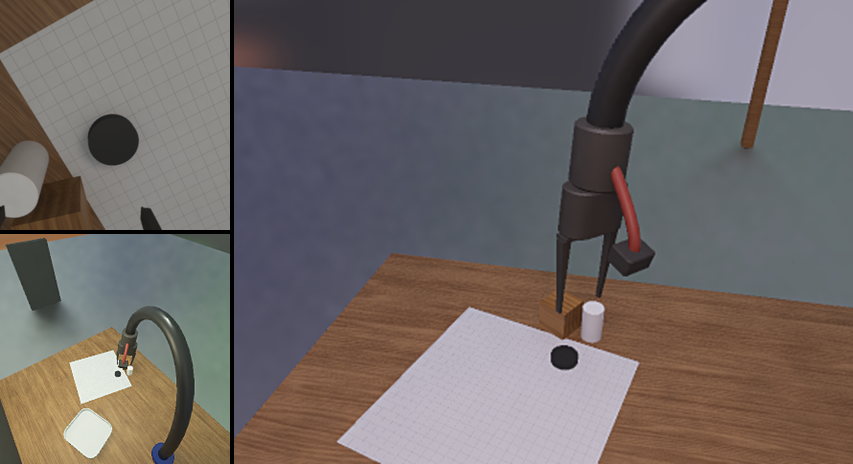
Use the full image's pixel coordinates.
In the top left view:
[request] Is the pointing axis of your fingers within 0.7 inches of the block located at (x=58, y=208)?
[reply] No
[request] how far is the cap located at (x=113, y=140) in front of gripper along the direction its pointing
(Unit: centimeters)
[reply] Ignoring sideways offset, the cap located at (x=113, y=140) is ahead of the fingertips along the gripper's axis by 7 centimeters.
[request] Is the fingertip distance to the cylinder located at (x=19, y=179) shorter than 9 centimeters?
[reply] Yes
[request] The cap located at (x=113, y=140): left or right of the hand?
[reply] Horizontally, the cap located at (x=113, y=140) is offset from the gripper to the right.
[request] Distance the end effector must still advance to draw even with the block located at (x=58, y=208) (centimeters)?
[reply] In the gripper's forward direction, the gap from the tips to the block located at (x=58, y=208) measures 4 centimeters.
